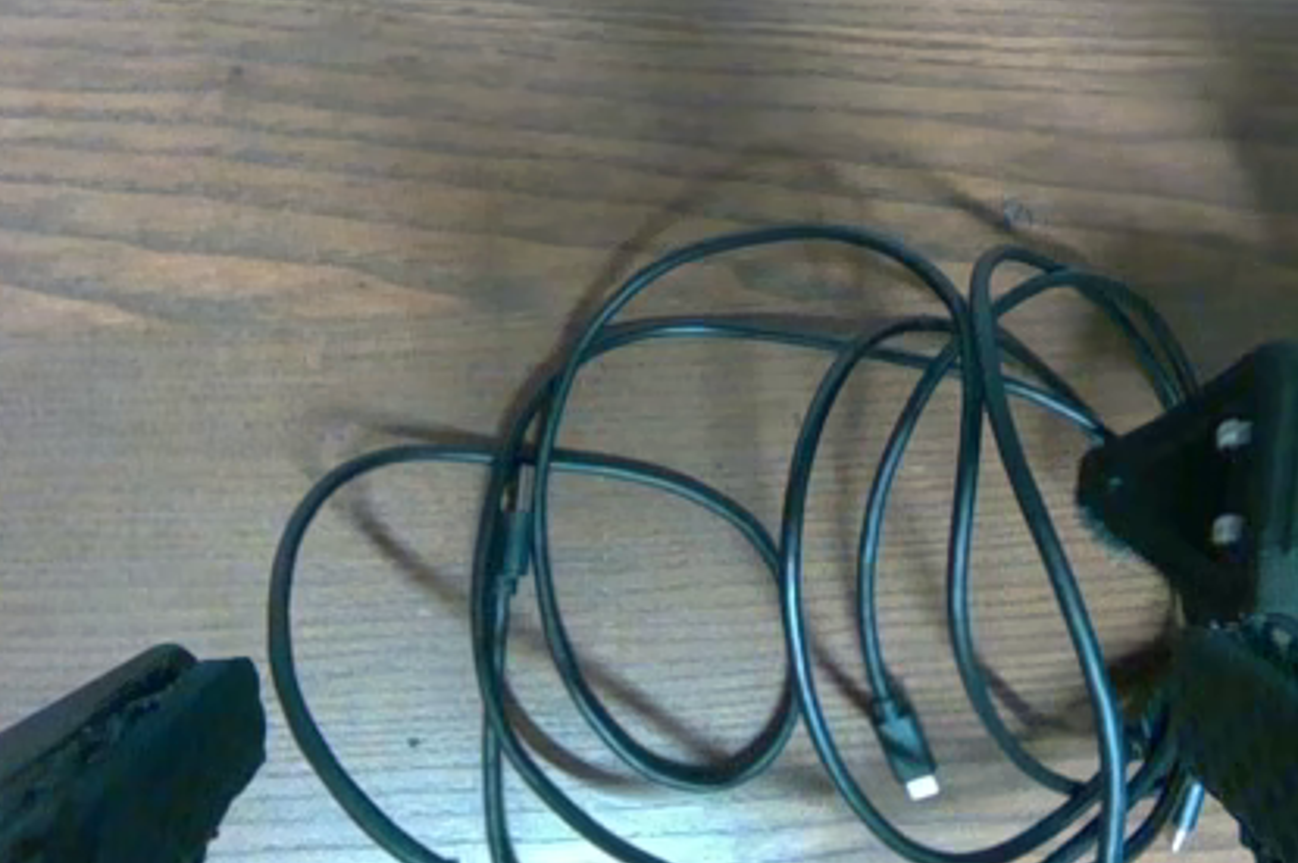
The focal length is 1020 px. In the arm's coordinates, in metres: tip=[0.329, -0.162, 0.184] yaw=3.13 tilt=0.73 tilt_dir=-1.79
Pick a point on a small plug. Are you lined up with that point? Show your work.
Small plug: at (902, 736)
Where the gripper would land if it went straight down: (579, 624)
Error right in the picture ≈ 0.089 m
Error up in the picture ≈ -0.029 m
Picture right, in the arm's axes = (cos(yaw), sin(yaw)) = (cos(3.13), sin(3.13)) = (-1.000, 0.012)
Picture up, in the arm's axes = (-sin(yaw), cos(yaw)) = (-0.012, -1.000)
Move = error right * picture right + error up * picture up = 0.089 * (-1.000, 0.012) + (-0.029) * (-0.012, -1.000) = (-0.089, 0.030) m
Goal = tip + move = (0.329, -0.162) + (-0.089, 0.030) = (0.240, -0.132) m
Distance to move = sqrt((-0.089)^2 + 0.030^2) = 0.094 m
Lined up (within 0.02 m)? 0.094 >= 0.02, so no
